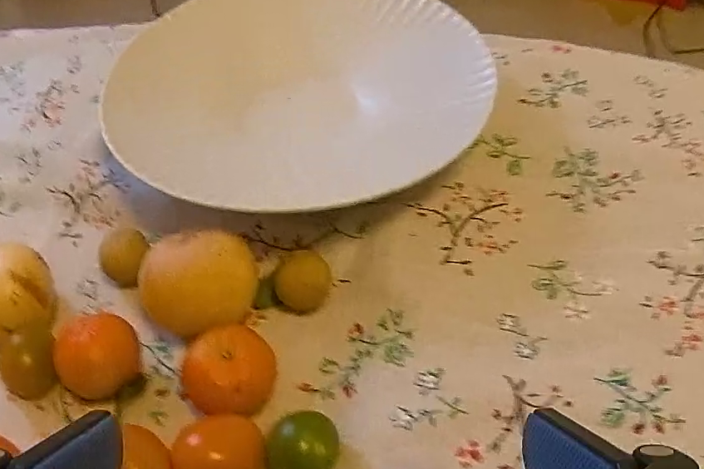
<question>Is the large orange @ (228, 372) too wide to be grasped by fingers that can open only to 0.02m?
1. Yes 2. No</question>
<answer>1. Yes</answer>
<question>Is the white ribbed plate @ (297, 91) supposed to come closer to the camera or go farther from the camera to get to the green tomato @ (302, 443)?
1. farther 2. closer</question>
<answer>2. closer</answer>
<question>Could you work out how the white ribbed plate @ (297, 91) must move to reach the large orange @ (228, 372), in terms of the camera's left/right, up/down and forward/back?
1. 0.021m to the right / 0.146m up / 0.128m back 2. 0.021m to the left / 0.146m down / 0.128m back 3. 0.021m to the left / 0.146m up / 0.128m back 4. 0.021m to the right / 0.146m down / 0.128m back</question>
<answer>2. 0.021m to the left / 0.146m down / 0.128m back</answer>
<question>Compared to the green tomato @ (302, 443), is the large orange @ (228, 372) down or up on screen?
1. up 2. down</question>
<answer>1. up</answer>
